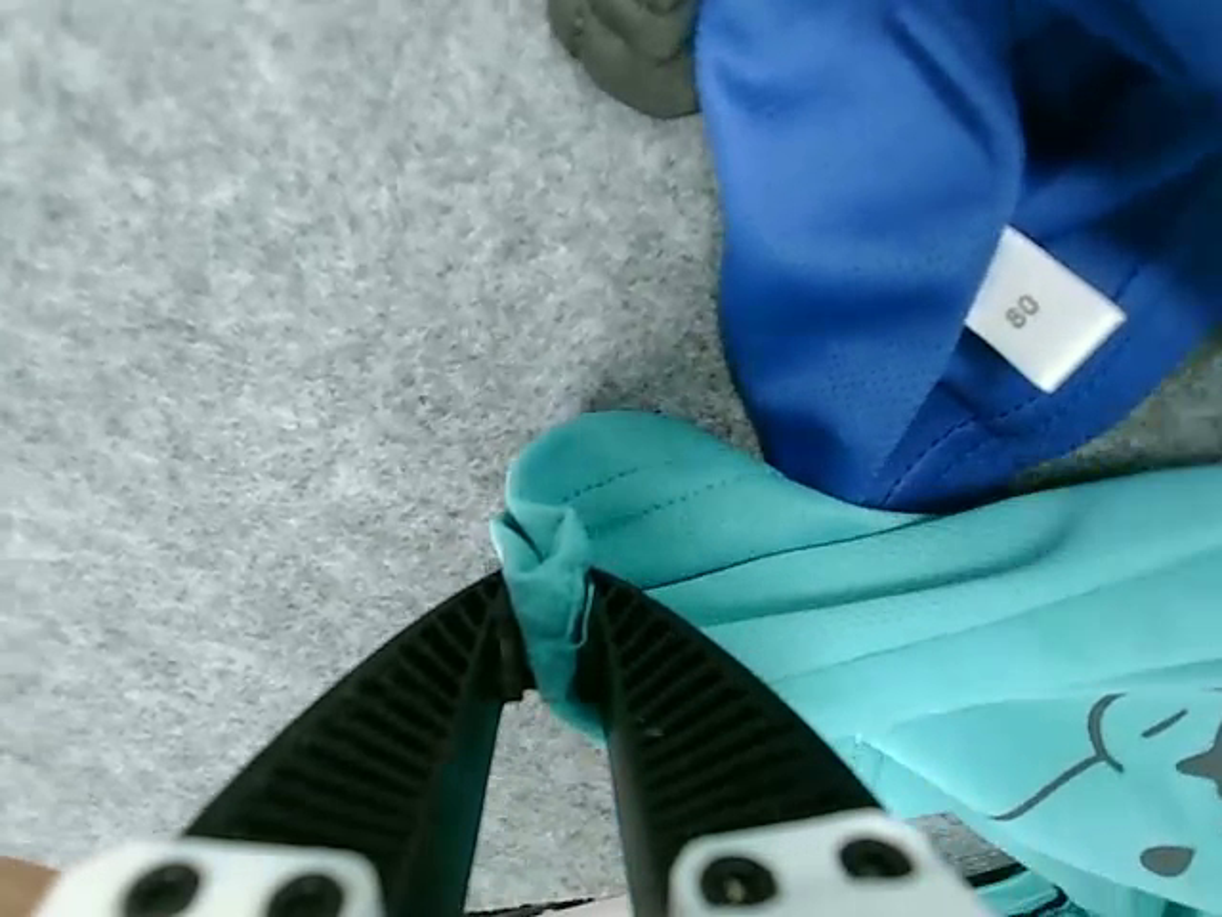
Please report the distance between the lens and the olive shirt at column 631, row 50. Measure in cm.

Looks like 10.4 cm.

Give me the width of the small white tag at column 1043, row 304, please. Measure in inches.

Something like 0.7 in.

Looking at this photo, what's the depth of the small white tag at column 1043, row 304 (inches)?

That's 4.5 in.

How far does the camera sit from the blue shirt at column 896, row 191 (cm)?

11.3 cm from the camera.

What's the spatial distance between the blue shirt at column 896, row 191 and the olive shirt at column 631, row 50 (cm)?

Straight line: 3.9 cm.

